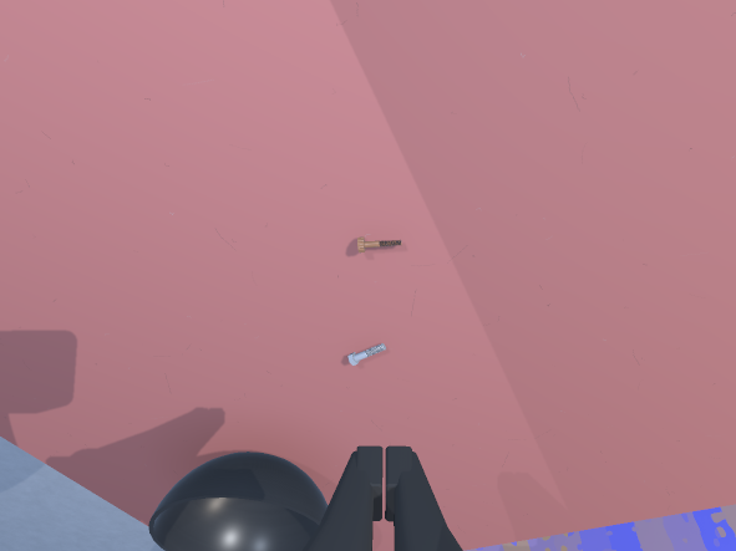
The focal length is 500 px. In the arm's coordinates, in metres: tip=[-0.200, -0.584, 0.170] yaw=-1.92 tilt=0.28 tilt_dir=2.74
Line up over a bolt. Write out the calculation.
Bolt: at (375, 244)
Where the gripper would land: (390, 245)
Error right in the picture: about -0.006 m
Error up in the picture: about 0.000 m
Picture right, in the arm's axes = (cos(yaw), sin(yaw)) = (cos(-1.92), sin(-1.92)) = (-0.342, -0.940)
Picture up, in the arm's axes = (-sin(yaw), cos(yaw)) = (0.940, -0.342)
Move = error right * picture right + error up * picture up = -0.006 * (-0.342, -0.940) + 0.000 * (0.940, -0.342) = (0.002, 0.006) m
New position = tip + move = (-0.200, -0.584) + (0.002, 0.006) = (-0.198, -0.578) m
Length of the move = sqrt(0.002^2 + 0.006^2) = 0.006 m
Lined up before the move (within 0.02 m)? 0.006 < 0.02, so yes
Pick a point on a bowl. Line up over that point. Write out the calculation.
Bowl: at (239, 523)
Where the gripper would land: (390, 245)
Error right in the picture: about -0.110 m
Error up in the picture: about -0.252 m
Picture right, in the arm's axes = (cos(yaw), sin(yaw)) = (cos(-1.92), sin(-1.92)) = (-0.342, -0.940)
Picture up, in the arm's axes = (-sin(yaw), cos(yaw)) = (0.940, -0.342)
Move = error right * picture right + error up * picture up = -0.110 * (-0.342, -0.940) + (-0.252) * (0.940, -0.342) = (-0.199, 0.190) m
New position = tip + move = (-0.200, -0.584) + (-0.199, 0.190) = (-0.399, -0.394) m
Length of the move = sqrt((-0.199)^2 + 0.190^2) = 0.275 m
Lined up before the move (within 0.02 m)? 0.275 >= 0.02, so no
